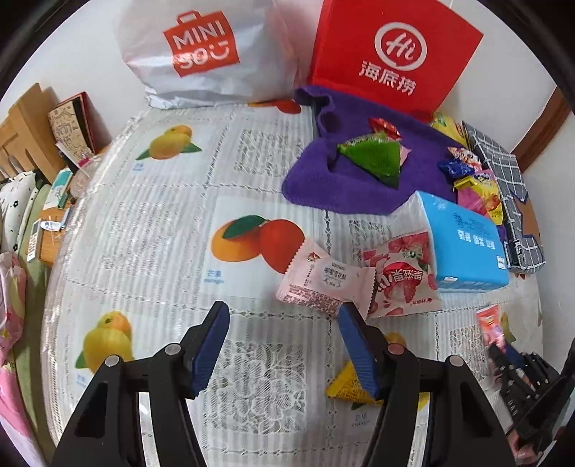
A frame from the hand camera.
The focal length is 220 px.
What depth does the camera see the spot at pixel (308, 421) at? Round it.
13 cm
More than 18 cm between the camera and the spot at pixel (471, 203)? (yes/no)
Yes
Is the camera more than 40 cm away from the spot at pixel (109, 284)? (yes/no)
No
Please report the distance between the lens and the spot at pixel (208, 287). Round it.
17 cm
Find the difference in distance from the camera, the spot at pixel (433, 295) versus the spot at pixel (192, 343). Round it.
6 cm
